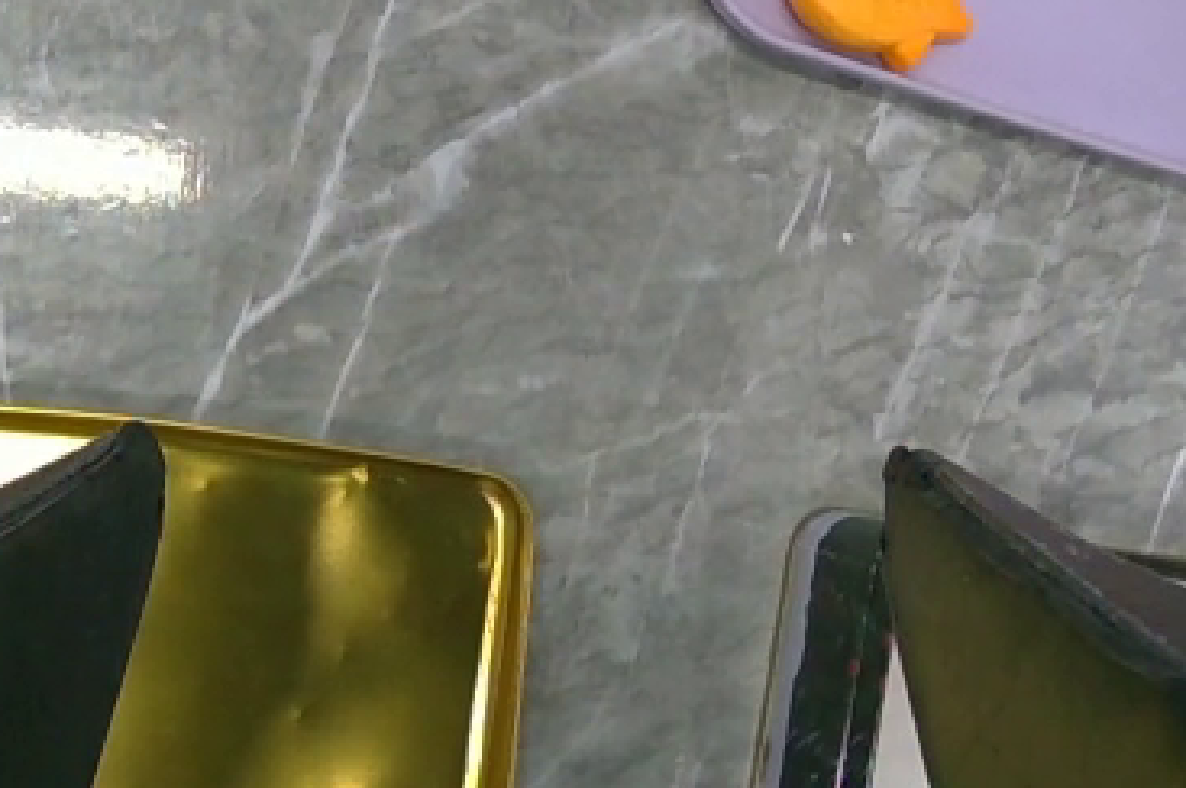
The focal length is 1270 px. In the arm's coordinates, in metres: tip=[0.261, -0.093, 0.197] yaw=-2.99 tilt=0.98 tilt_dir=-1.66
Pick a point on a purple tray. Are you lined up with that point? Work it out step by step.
Purple tray: at (1142, 37)
Spot straight below the gripper: (313, 425)
Error right in the picture ≈ 0.258 m
Error up in the picture ≈ 0.124 m
Picture right, in the arm's axes = (cos(yaw), sin(yaw)) = (cos(-2.99), sin(-2.99)) = (-0.989, -0.151)
Picture up, in the arm's axes = (-sin(yaw), cos(yaw)) = (0.151, -0.989)
Move = error right · picture right + error up · picture up = 0.258 · (-0.989, -0.151) + 0.124 · (0.151, -0.989) = (-0.236, -0.162) m
New position = tip + move = (0.261, -0.093) + (-0.236, -0.162) = (0.025, -0.255) m
Length of the move = √((-0.236)² + (-0.162)²) = 0.286 m
Lined up (within 0.02 m)? 0.286 ≥ 0.02, so no
